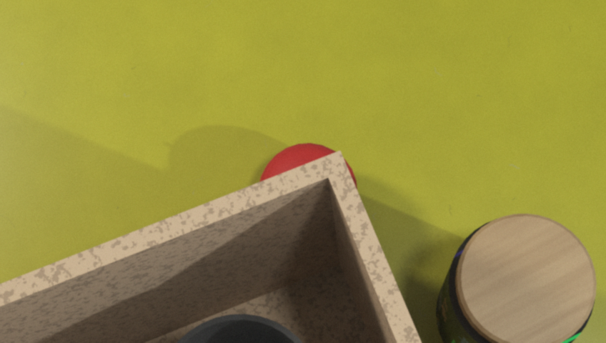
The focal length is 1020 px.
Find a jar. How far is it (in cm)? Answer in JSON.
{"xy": [517, 284], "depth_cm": 54.4}
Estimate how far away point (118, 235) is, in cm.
70.7
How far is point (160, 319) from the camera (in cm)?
63.4
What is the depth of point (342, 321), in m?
0.68
